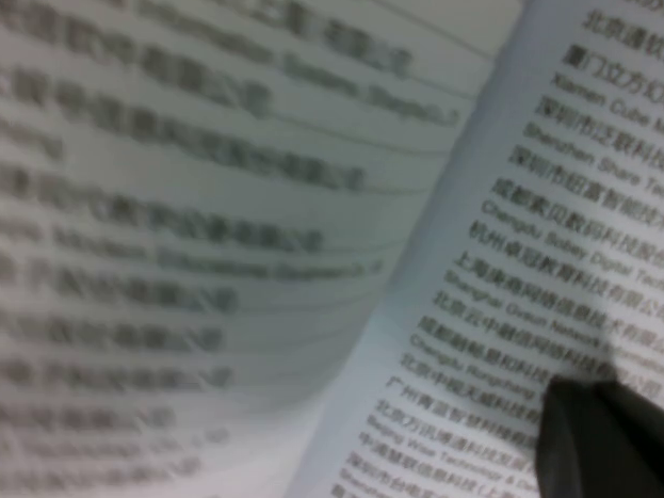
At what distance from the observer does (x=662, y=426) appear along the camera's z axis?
0.098 metres

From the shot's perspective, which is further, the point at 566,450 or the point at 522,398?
the point at 522,398

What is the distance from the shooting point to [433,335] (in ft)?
0.398

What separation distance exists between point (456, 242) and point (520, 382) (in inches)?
1.13

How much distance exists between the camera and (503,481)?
0.125 m

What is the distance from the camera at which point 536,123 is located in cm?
10.8

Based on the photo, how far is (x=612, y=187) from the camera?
0.355 feet

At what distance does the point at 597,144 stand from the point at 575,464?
0.051 m

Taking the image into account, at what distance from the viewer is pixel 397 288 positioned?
0.122 meters

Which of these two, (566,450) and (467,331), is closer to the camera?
(566,450)

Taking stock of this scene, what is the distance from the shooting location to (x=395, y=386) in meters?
0.126

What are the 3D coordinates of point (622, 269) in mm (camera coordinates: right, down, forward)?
(50, 3, 111)

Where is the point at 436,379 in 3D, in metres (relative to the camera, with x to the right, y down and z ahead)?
(0.020, 0.025, 0.123)

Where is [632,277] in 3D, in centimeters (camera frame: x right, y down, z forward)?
(5.1, 0.5, 11.1)

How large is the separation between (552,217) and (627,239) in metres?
0.013

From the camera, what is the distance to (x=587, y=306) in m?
0.114

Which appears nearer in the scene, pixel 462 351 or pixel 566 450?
pixel 566 450

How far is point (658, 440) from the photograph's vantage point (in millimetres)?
94

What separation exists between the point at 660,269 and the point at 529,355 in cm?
2.6

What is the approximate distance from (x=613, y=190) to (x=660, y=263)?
0.049 feet
